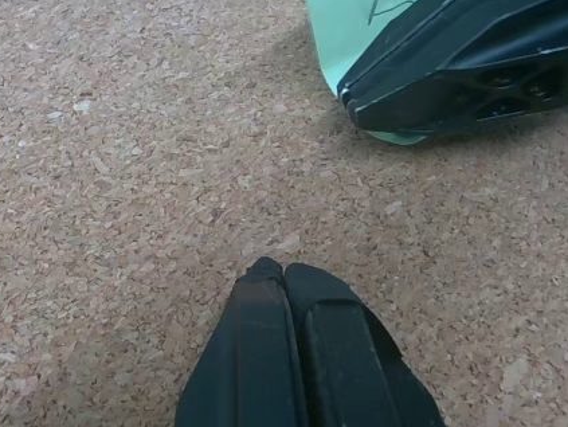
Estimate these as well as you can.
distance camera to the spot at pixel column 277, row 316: 0.075 meters
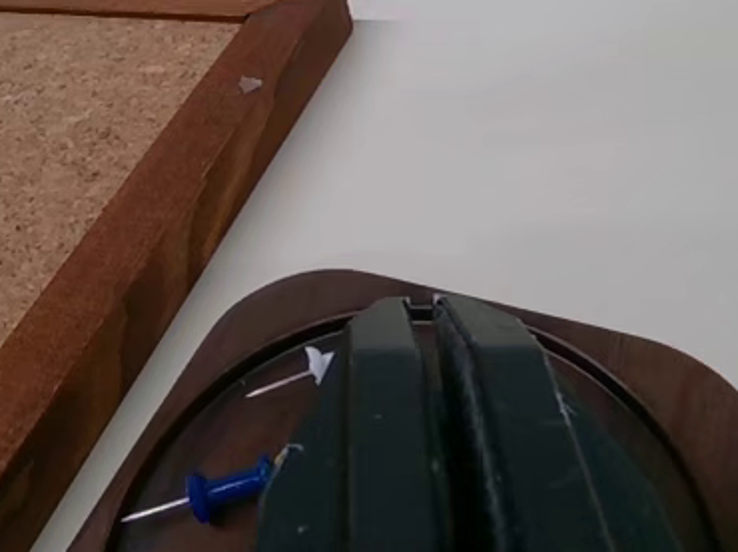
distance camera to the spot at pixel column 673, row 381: 0.116 meters
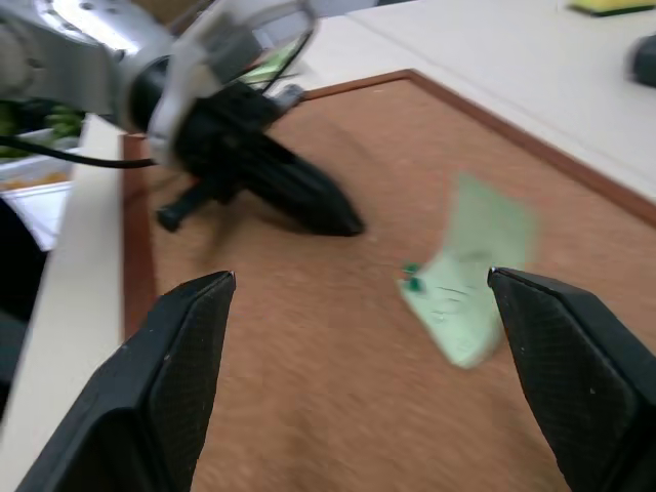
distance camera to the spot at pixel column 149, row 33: 0.224 meters
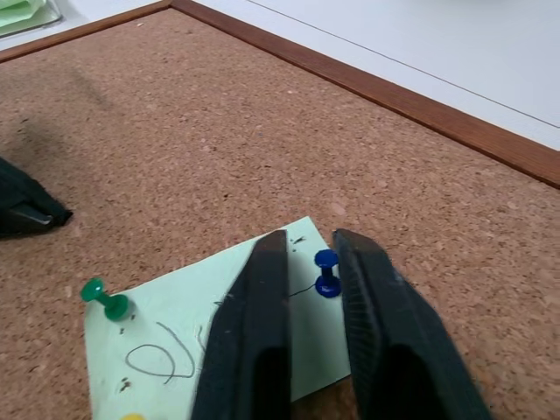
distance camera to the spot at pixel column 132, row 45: 0.241 meters
